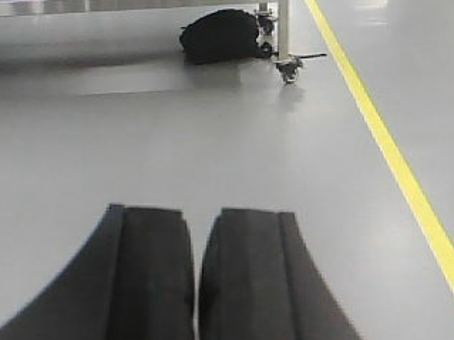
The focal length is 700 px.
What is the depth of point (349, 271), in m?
1.619
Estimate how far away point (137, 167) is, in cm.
212.5
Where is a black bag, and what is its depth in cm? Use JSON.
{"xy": [222, 34], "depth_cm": 291.9}
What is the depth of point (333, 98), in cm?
254.2
